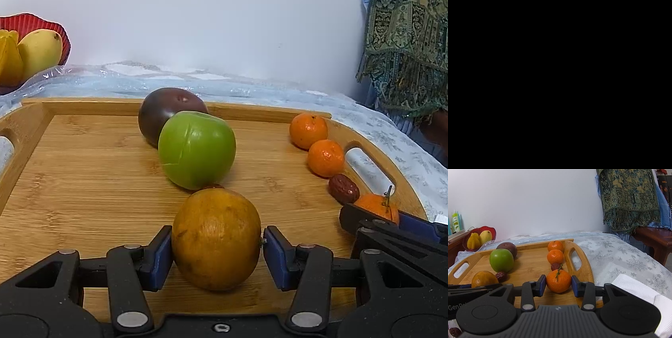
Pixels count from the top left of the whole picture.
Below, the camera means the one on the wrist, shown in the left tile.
From where this photo was taken, how far away is the green apple at pixel (197, 148), in cm? -> 20.0 centimeters
Give your best guess for how wide the green apple at pixel (197, 148) is. Report lengths in cm. -> 5.6 centimeters
